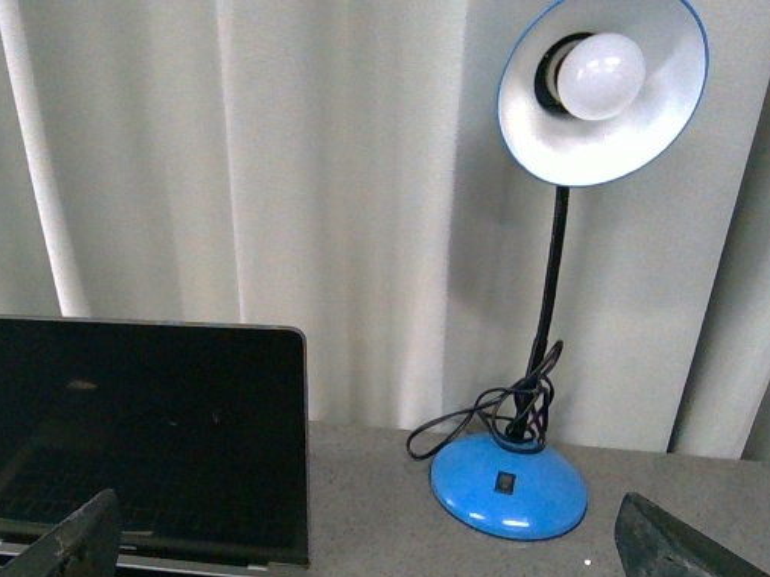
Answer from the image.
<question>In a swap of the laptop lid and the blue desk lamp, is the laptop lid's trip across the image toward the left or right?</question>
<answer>Right.</answer>
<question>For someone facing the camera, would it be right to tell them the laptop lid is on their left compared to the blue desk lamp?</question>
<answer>No.</answer>
